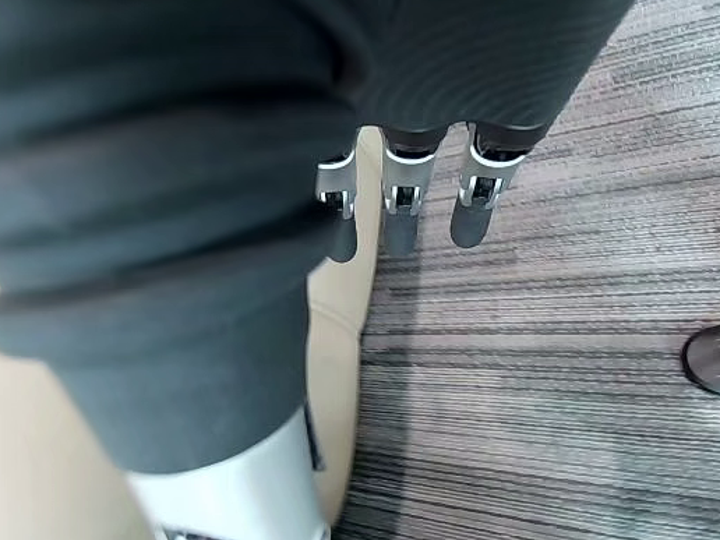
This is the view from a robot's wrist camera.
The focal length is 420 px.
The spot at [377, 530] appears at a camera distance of 18.0 inches.
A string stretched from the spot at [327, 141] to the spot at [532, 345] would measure 17.4 inches.
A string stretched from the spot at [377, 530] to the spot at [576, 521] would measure 8.1 inches.
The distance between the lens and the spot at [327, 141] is 2.4 inches.
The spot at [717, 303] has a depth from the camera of 15.1 inches.
